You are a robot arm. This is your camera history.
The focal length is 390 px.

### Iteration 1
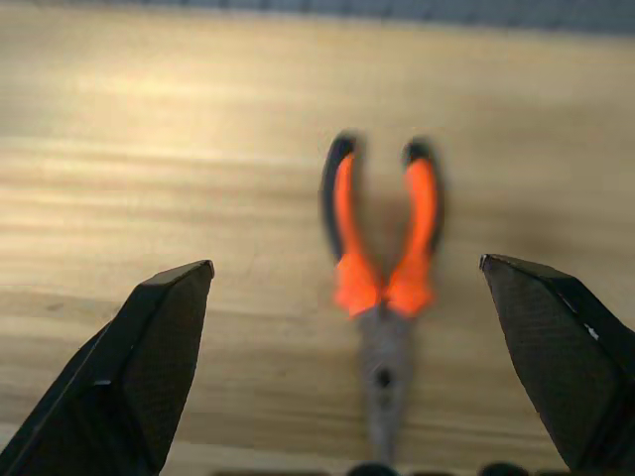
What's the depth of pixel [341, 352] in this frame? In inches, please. 7.3 inches

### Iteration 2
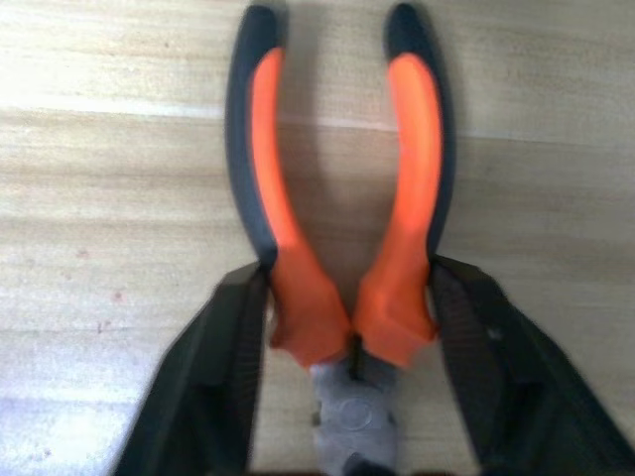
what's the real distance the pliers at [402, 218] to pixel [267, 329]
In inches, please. 1.8 inches
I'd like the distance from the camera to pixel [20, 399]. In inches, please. 4.1 inches
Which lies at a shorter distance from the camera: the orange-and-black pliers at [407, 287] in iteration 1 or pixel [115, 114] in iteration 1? The orange-and-black pliers at [407, 287] in iteration 1
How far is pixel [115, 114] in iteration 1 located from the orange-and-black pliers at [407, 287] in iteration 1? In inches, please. 7.1 inches
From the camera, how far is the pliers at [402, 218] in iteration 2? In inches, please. 3.9 inches
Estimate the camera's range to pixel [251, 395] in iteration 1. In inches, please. 7.1 inches
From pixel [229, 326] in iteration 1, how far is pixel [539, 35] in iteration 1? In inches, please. 9.7 inches
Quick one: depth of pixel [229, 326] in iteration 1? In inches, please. 7.4 inches
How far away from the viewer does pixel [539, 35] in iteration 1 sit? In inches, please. 9.2 inches
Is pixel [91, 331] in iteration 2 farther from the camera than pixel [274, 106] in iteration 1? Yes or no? No
